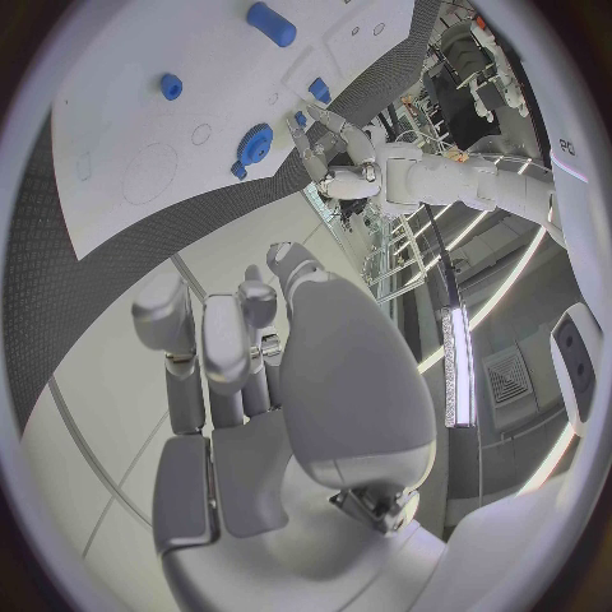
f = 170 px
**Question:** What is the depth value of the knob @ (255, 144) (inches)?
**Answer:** 8.0 in

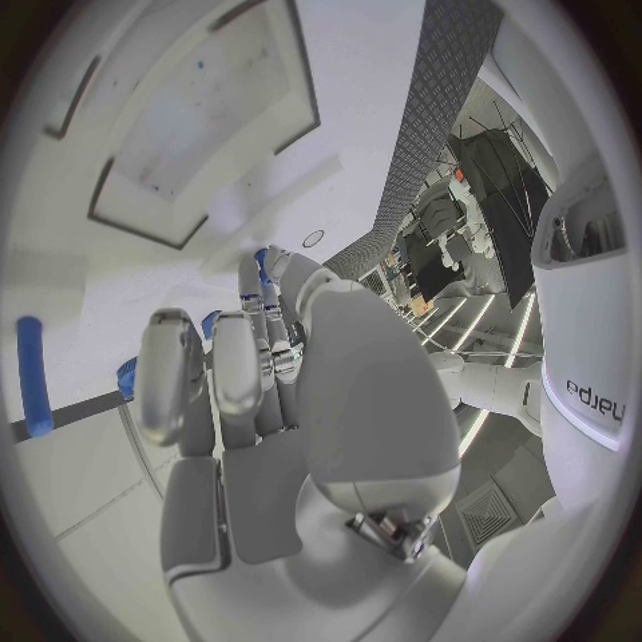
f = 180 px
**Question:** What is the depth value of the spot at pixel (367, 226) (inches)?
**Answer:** 8.8 in

